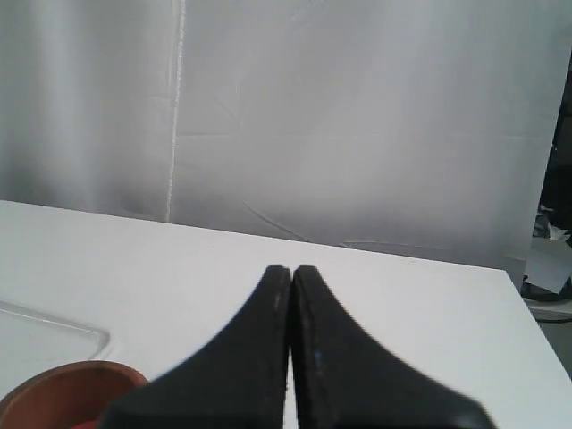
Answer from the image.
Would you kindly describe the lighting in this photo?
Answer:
The scene is brightly lit, and the white tabletop looks almost washed out.
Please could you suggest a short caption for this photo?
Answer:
Brown bowl on a white table
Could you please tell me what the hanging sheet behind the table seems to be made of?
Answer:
Thin fabric or plastic sheeting
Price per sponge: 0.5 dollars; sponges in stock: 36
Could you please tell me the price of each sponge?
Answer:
Each sponge costs 0.5 dollars.
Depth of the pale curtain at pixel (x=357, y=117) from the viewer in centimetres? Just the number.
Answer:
78
